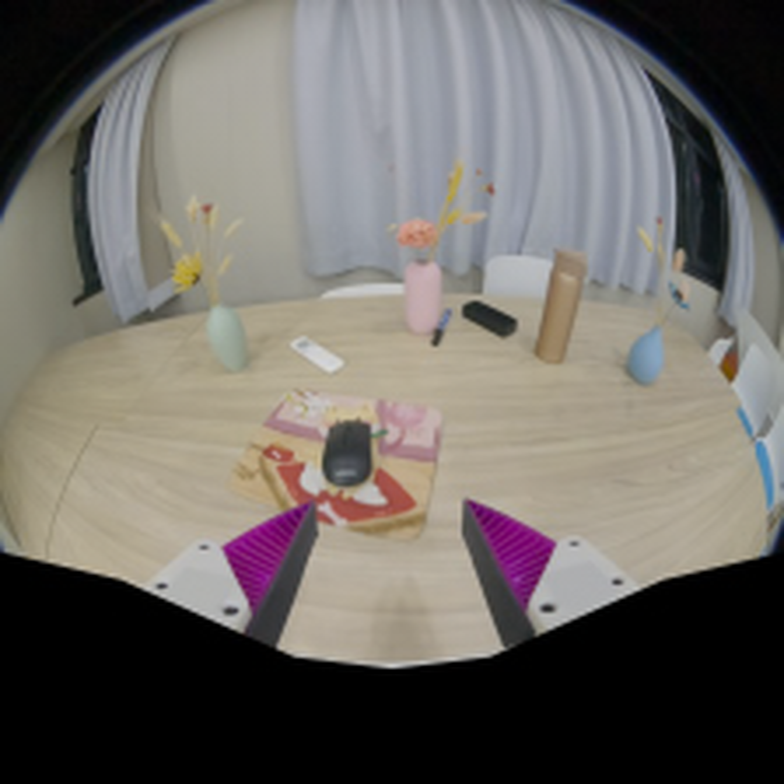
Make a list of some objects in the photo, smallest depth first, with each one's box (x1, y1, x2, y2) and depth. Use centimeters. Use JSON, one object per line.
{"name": "black computer mouse", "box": [322, 420, 371, 486], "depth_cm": 35.2}
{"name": "colorful mouse pad", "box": [231, 392, 441, 539], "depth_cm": 37.6}
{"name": "brown bottle", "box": [536, 248, 588, 364], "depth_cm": 41.3}
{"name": "blue vase", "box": [626, 326, 665, 385], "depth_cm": 43.3}
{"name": "dried flower", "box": [396, 161, 486, 262], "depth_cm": 44.5}
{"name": "blue vase", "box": [206, 304, 248, 371], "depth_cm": 47.6}
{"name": "pink vase", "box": [406, 262, 441, 336], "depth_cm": 52.7}
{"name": "white remote control", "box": [290, 336, 343, 374], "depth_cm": 57.3}
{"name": "white chair", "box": [483, 256, 553, 298], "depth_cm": 105.3}

